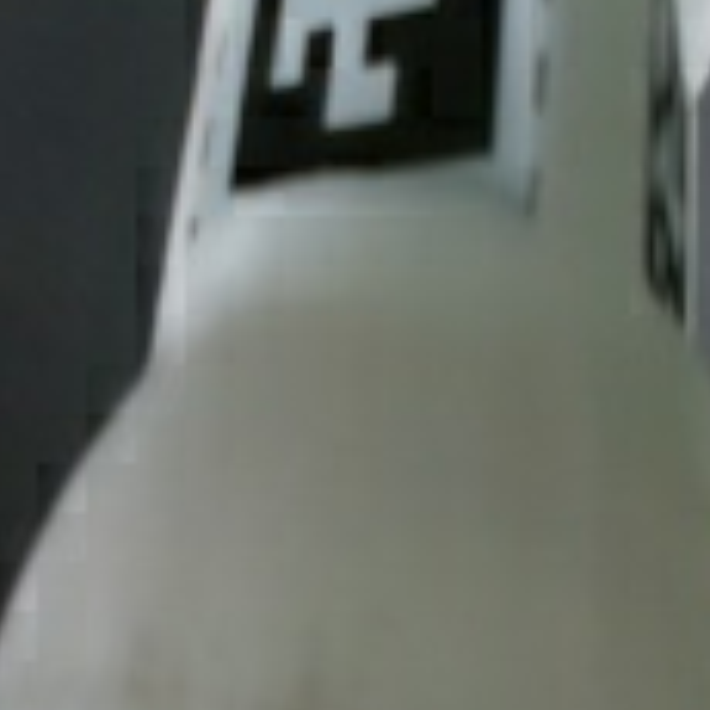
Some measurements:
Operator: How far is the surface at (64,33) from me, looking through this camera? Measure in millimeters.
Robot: around 256 millimeters
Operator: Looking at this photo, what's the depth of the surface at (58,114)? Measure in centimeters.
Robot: around 26.9 centimeters
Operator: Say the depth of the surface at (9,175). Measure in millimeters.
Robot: around 282 millimeters
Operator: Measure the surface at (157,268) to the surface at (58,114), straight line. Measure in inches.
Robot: around 1.7 inches
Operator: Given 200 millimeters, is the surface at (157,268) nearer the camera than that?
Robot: no
